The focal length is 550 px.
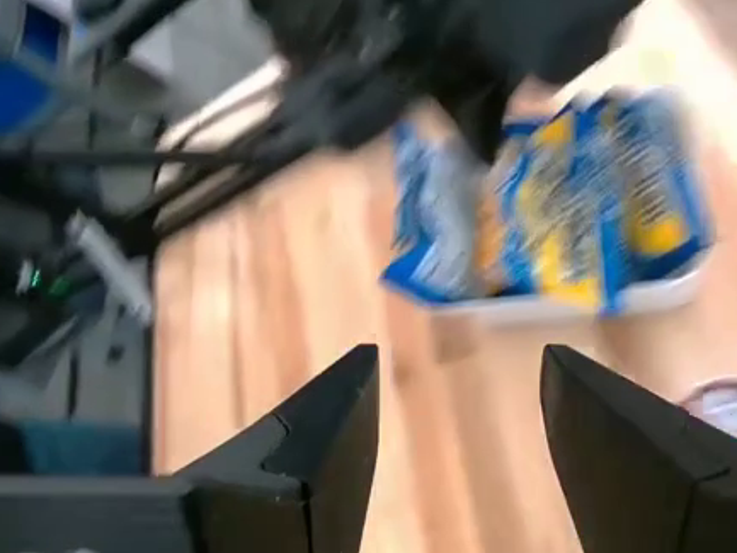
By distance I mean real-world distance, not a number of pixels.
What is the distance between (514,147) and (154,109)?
2.504 meters

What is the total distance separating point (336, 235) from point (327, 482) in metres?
0.518

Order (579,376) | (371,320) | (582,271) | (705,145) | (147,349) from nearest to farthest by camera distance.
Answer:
(579,376)
(582,271)
(705,145)
(371,320)
(147,349)

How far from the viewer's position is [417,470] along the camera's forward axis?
0.445 meters

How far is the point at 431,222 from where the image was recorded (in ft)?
1.212

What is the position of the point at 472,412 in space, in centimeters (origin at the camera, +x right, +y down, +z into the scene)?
(8.4, 10.9, 43.5)

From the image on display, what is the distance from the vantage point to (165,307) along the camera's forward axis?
709 mm

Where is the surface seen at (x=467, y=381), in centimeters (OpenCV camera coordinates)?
(8.2, 8.6, 44.4)

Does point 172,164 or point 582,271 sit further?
point 172,164

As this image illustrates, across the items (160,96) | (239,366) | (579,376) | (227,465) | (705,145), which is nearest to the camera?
(227,465)

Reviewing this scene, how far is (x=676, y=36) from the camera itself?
43.1cm

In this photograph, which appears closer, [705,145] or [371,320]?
[705,145]

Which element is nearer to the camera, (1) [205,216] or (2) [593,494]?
(2) [593,494]

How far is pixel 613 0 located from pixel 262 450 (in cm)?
19.8

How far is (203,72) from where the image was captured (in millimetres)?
2417

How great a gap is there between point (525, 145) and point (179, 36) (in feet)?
8.846

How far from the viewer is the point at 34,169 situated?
1.994 ft

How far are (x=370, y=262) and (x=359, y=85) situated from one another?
0.332 metres

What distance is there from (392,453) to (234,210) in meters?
0.378

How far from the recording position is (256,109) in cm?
71.1

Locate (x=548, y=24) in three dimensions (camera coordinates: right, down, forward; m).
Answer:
(0.067, -0.094, 0.198)

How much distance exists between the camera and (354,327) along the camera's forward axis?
1.735ft

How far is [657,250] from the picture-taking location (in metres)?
0.301
